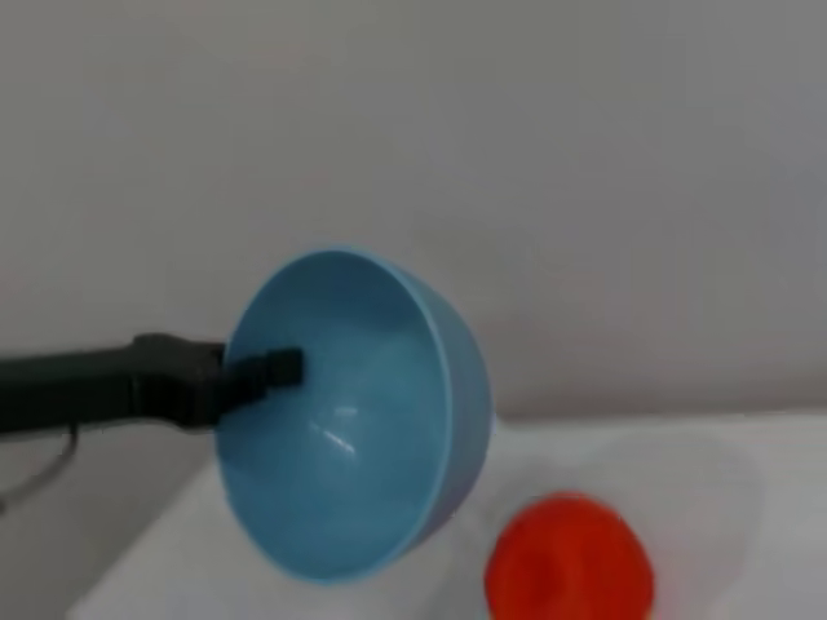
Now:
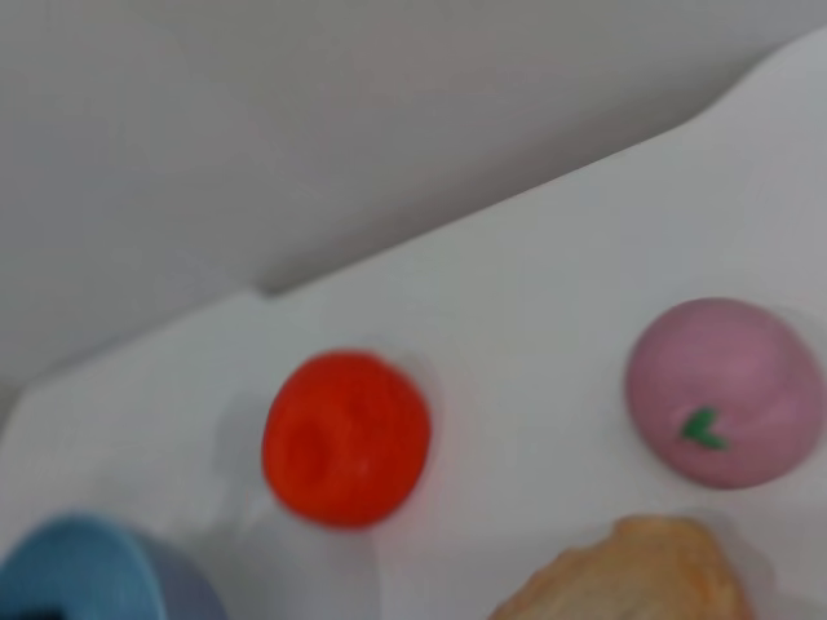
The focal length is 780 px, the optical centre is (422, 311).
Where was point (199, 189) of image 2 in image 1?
[485, 305]
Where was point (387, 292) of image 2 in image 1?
[630, 454]
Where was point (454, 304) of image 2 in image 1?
[704, 490]
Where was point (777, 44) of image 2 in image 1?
out of view
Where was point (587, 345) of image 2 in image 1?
out of view
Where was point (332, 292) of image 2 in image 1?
[571, 435]
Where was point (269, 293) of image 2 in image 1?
[501, 414]
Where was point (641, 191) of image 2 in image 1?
out of view
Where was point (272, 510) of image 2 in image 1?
out of view
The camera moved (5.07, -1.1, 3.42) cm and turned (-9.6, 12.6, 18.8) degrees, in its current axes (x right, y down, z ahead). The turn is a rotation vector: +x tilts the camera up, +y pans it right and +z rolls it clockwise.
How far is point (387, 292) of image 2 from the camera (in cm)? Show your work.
In image 1: (630, 454)
Lens distortion: small
Corrected for the turn = (630, 454) rotated by (9.6, -12.6, -18.8) degrees = (467, 277)
Shift in x = 467 − 387 = 80 px
Pixels from centre = 467 − 422 = 45 px
Depth = (focal length × move right − pixels from centre × move ahead) ÷ shift = (780 × 5.07 − 45 × 3.42) ÷ 80 = (3954.6 − 153.9) ÷ 80 = 3800.7 ÷ 80 = 47.5 cm
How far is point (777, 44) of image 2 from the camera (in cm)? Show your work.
In image 1: out of view, so can't triangulate
Depth by eye ≈ 37.0 cm
